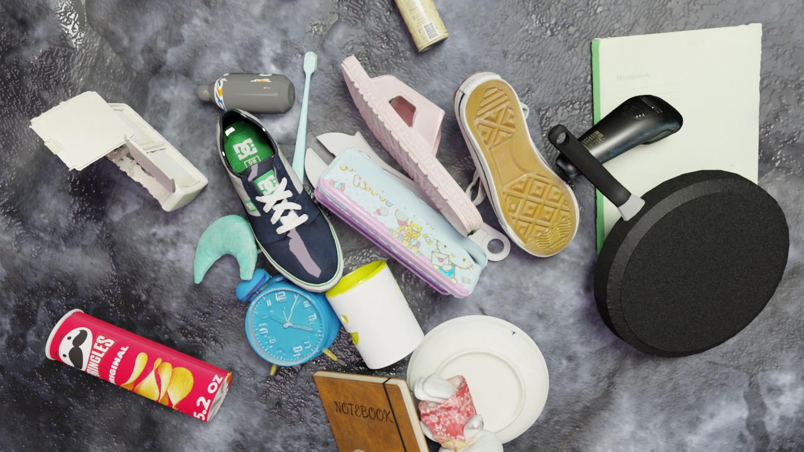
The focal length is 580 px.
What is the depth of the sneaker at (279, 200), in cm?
65.9
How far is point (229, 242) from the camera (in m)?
0.696
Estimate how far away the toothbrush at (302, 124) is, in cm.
69.9
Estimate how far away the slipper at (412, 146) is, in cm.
64.2
